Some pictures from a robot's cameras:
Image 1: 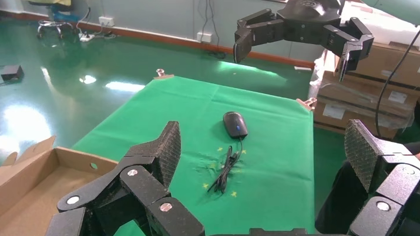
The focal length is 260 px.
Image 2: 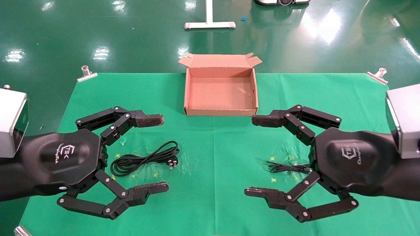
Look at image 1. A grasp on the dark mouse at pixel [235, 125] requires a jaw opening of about 0.060 m.
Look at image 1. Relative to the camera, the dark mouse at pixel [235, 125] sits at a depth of 0.730 m.
